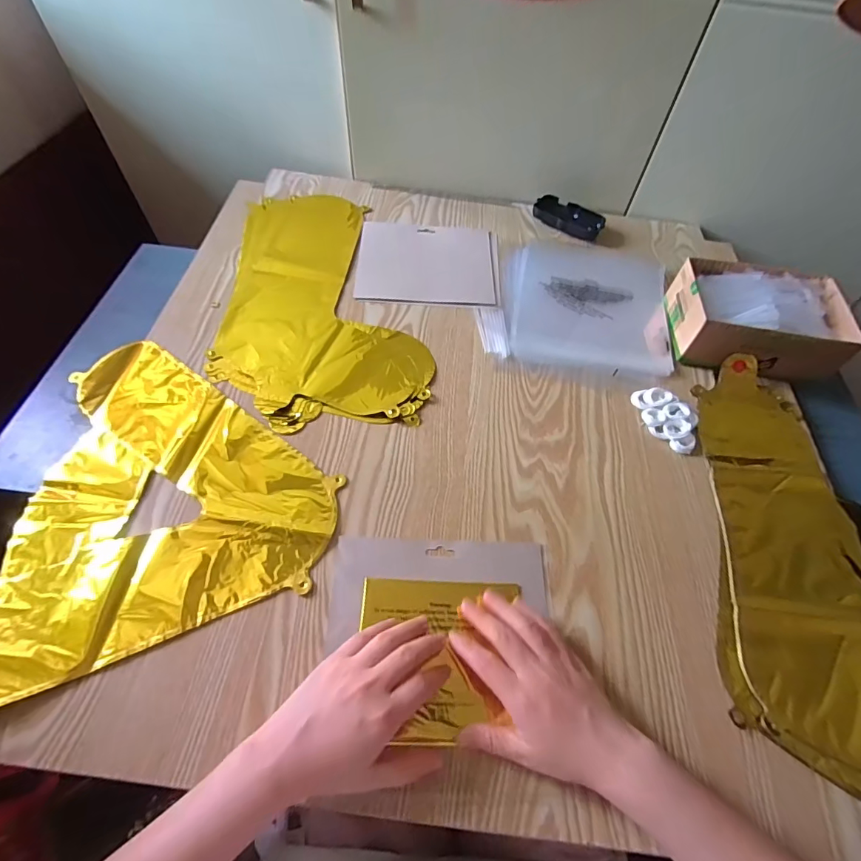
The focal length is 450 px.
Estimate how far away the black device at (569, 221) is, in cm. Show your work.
Edge pixels: (534, 203), (600, 232)
Actual size ≈ 11.3 cm
Size in the image = sqrt((600 - 534)^2 + (232 - 203)^2) = 72 px
Depth = focal length * actual size / size in the image = 450 * 11.3 / 72 = 70.6 cm
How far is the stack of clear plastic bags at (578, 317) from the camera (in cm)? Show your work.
Edge pixels: (504, 309), (663, 309)
Actual size ≈ 21.7 cm
Size in the image = 663 - 504 = 159 px
Depth = focal length * actual size / size in the image = 450 * 21.7 / 159 = 61.4 cm
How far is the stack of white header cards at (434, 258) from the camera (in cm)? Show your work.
Edge pixels: (356, 262), (496, 270)
Actual size ≈ 20.1 cm
Size in the image = sqrt((496 - 356)^2 + (270 - 262)^2) = 140 px
Depth = focal length * actual size / size in the image = 450 * 20.1 / 140 = 64.6 cm
